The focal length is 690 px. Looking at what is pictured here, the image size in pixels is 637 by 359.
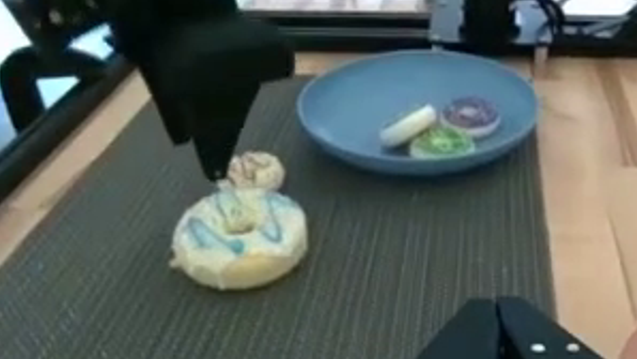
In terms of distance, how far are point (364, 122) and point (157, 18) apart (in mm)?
261

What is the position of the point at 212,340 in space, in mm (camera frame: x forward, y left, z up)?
(407, 59, -92)

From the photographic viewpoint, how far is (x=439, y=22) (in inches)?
29.60

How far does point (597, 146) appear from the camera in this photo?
55.4 centimetres

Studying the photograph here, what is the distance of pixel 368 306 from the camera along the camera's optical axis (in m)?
0.42

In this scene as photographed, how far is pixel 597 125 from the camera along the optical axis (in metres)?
0.59

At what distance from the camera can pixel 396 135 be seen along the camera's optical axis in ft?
1.78

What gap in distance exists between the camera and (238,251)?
1.417ft

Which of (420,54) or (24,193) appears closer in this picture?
(24,193)

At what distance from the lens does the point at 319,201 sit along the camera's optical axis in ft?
1.71

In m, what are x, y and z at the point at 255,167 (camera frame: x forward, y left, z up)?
(0.535, 0.045, 0.008)

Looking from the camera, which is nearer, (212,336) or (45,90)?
(212,336)

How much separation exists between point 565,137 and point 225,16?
319 mm

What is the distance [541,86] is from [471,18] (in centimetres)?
10.9

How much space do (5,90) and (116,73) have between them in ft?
0.32

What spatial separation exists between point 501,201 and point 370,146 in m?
0.13

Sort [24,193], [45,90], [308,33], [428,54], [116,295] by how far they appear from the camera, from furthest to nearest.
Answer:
[308,33] > [45,90] > [428,54] > [24,193] > [116,295]

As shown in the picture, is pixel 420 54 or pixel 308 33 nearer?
pixel 420 54

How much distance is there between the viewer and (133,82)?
2.418 feet

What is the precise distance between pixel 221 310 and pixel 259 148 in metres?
0.20

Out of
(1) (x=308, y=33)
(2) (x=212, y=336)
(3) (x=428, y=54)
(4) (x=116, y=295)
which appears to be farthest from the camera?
(1) (x=308, y=33)

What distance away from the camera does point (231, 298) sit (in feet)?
1.43

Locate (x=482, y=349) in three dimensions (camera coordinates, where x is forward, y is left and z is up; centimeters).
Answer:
(8.2, -2.0, -2.1)
